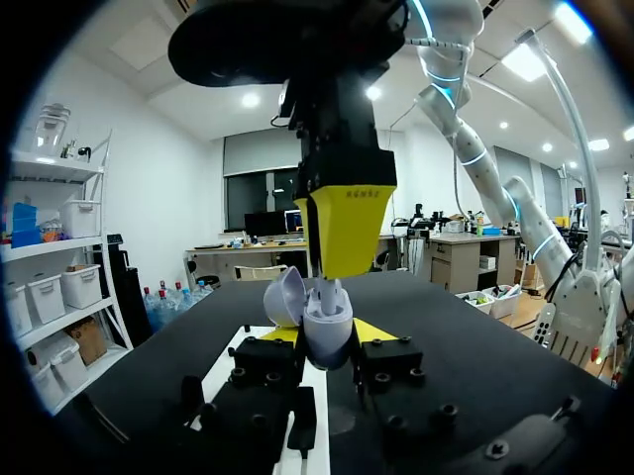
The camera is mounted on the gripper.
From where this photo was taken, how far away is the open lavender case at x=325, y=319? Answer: 9.4 centimetres
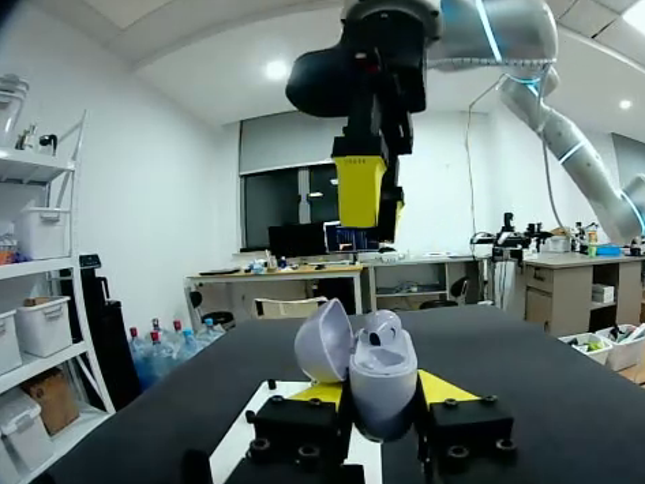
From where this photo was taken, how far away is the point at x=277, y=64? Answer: 214.2 centimetres
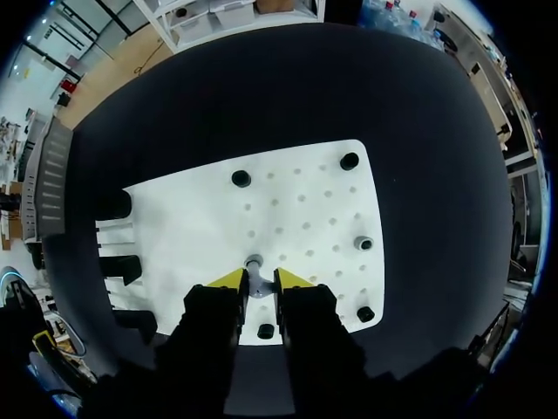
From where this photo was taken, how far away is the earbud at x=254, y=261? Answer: 12.2 centimetres
